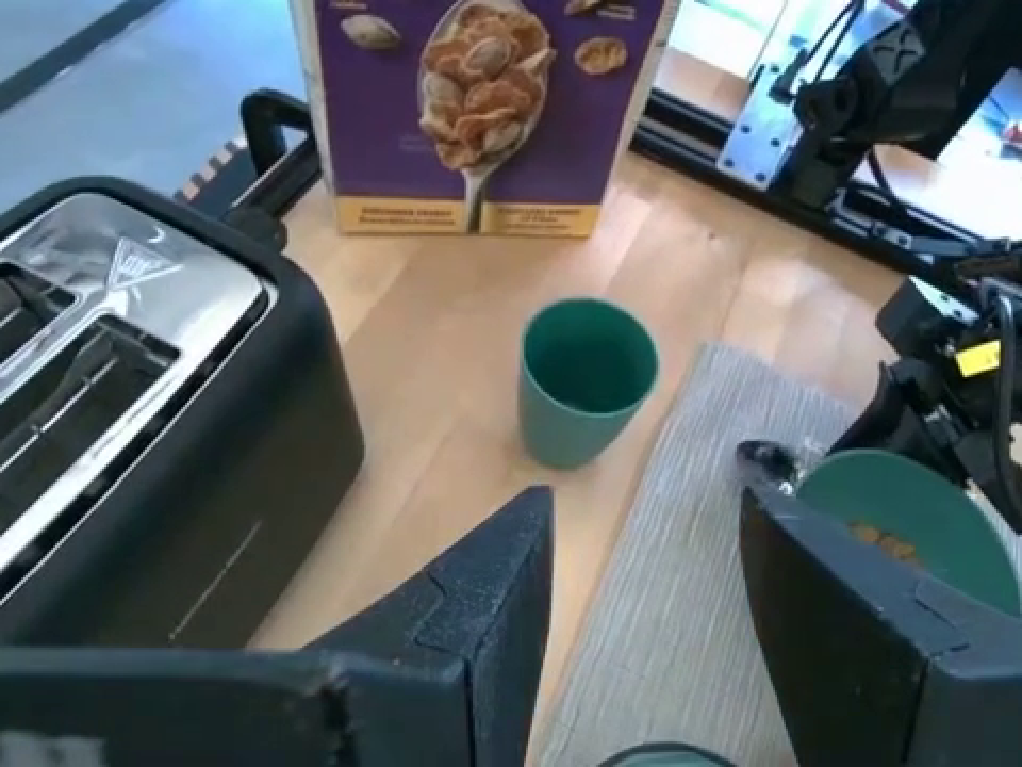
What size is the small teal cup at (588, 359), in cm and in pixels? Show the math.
True size ≈ 9.8 cm
Edges: (588, 299), (588, 461)
Apparent size = 461 − 299 = 162 px
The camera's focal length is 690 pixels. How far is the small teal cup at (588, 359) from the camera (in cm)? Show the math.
Depth = focal length × true size ÷ apparent size = 690 × 9.8 ÷ 162 = 41.7 cm
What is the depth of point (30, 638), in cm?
20.9
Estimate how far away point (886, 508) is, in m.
0.447
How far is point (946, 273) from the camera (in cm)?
60.1
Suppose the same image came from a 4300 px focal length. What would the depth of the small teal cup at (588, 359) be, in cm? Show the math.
Depth = focal length × true size ÷ apparent size = 4300 × 9.8 ÷ 162 = 260.1 cm
